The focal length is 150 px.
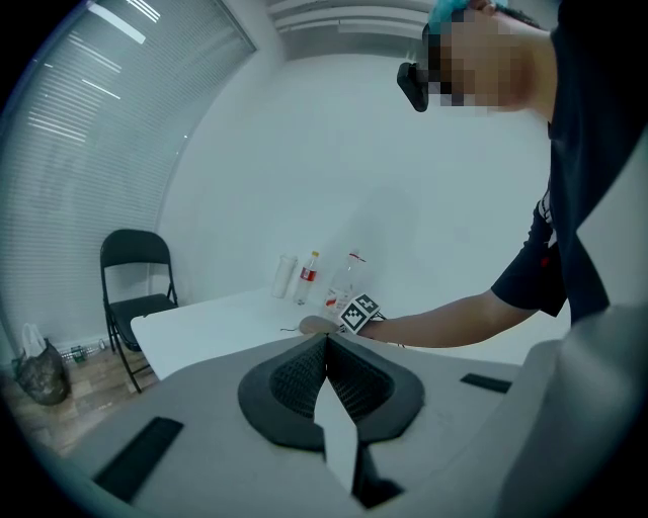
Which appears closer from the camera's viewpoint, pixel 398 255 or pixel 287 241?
pixel 398 255

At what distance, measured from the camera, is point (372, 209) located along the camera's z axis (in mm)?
626

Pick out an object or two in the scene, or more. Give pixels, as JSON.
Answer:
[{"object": "case", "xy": [316, 324]}]

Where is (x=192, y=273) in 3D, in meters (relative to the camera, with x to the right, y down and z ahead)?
(-0.929, 0.108, 0.877)

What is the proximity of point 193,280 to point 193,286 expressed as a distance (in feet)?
0.145

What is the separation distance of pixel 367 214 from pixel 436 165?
16.80 inches

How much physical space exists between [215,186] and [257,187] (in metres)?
0.396

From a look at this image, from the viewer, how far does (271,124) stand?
779mm

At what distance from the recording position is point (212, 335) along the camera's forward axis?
0.961 feet

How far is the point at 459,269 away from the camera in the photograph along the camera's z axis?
52.8 centimetres

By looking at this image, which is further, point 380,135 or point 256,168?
point 256,168

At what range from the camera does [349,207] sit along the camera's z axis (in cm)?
65.0

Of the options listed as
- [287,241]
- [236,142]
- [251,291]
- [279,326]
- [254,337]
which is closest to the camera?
[254,337]

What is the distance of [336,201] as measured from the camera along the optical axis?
26.19 inches

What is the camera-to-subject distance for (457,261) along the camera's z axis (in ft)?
1.742

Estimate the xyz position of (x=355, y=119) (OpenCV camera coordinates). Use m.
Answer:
(0.167, -0.753, 0.651)

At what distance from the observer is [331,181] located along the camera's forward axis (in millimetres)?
674

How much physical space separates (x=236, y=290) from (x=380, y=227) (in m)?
0.818
